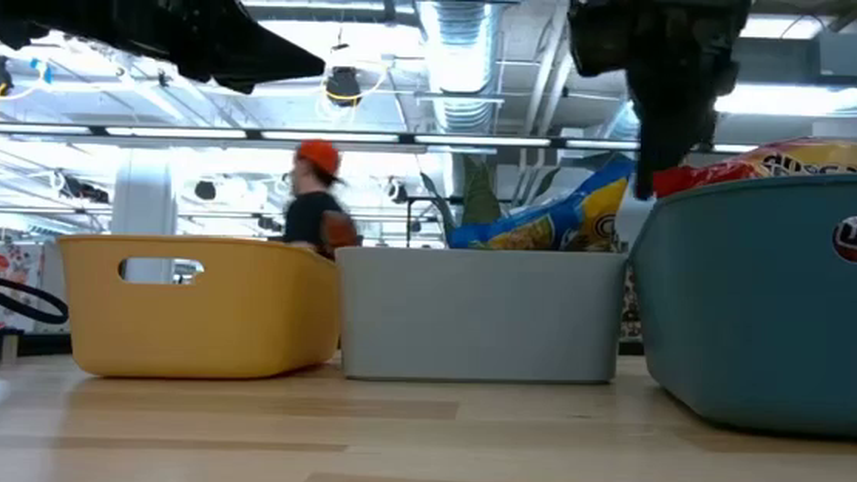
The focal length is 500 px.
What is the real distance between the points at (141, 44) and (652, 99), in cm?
30.5
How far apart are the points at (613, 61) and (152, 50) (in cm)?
29.9
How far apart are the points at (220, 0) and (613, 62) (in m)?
0.274
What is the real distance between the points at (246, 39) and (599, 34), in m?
0.248
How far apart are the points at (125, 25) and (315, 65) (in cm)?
12.4
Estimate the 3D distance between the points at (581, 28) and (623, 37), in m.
0.029
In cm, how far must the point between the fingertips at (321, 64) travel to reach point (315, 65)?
0.7
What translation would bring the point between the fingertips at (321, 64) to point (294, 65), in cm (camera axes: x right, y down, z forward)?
-1.7, 0.6, -1.1
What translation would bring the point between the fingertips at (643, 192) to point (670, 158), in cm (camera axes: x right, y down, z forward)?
1.3, -1.9, -1.5
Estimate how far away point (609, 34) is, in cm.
33.6
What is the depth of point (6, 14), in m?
0.337
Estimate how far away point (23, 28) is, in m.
0.354
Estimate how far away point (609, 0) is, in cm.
31.7
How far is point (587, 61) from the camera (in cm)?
37.0
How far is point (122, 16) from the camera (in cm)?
27.9
